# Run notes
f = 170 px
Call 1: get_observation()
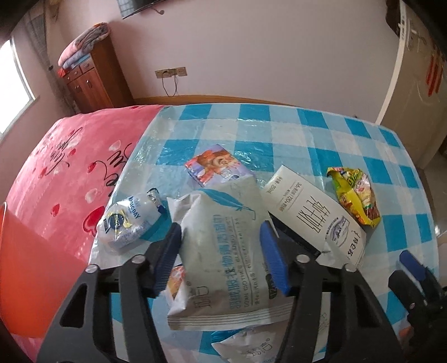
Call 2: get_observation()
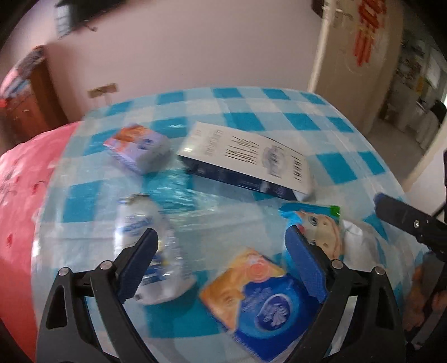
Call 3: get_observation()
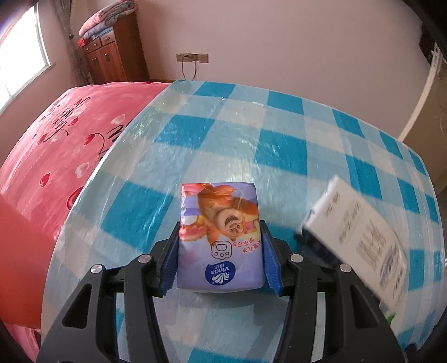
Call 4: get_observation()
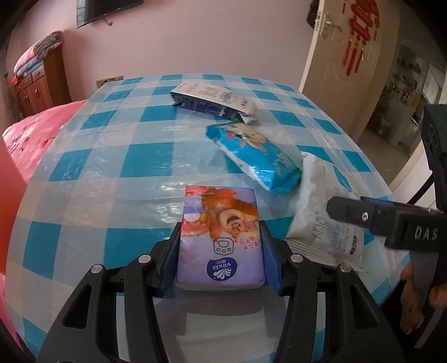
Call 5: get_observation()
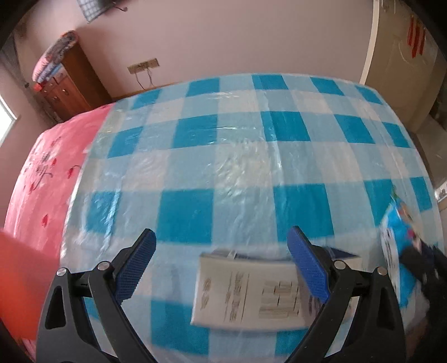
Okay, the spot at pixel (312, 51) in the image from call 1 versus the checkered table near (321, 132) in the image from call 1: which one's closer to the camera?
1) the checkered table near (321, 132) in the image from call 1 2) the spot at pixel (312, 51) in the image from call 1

1

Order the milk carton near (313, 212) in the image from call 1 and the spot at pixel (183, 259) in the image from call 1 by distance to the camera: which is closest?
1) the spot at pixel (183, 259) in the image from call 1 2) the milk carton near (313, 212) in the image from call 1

1

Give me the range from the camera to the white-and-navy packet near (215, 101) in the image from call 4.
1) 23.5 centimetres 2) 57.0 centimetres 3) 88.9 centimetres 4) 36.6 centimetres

1

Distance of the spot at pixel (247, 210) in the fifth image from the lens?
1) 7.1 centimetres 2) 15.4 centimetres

2

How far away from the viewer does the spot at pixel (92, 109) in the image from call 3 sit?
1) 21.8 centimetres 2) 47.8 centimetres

2

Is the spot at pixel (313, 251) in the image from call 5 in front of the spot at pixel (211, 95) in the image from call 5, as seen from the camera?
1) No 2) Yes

2

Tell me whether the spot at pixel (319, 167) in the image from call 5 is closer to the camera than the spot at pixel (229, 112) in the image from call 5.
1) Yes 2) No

1

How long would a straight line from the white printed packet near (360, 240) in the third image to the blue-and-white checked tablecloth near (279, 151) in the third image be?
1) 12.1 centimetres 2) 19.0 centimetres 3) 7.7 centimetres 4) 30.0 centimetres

1

